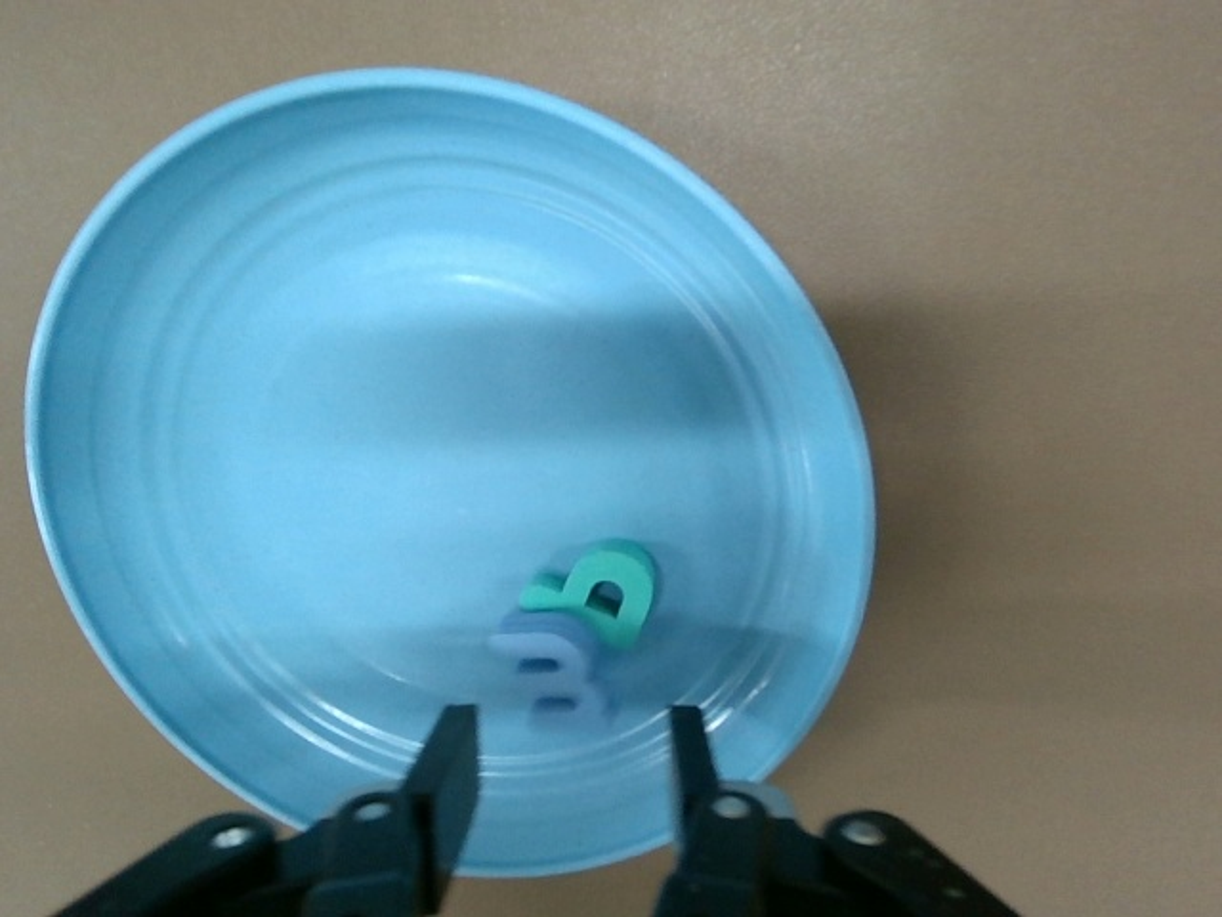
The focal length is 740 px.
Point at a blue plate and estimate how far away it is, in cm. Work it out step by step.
Pixel: (396, 339)
Edge pixels: (33, 351), (865, 582)
Apparent size = sqrt((865 - 33)^2 + (582 - 351)^2) = 863 px
Real size: about 19.1 cm
Distance = focal length * real size / apparent size = 740 * 19.1 / 863 = 16.4 cm
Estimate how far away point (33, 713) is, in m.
0.23
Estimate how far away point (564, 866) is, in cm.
19.7
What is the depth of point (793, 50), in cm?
15.3
